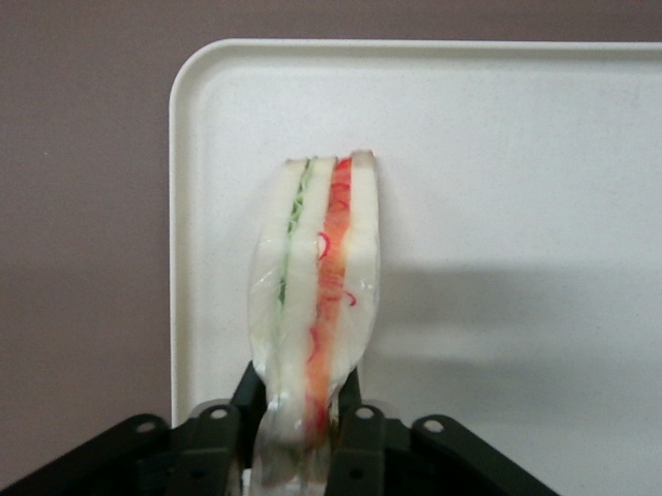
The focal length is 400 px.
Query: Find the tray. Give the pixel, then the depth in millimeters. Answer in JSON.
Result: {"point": [495, 154], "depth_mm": 204}
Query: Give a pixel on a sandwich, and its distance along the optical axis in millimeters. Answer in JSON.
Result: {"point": [316, 288], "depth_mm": 153}
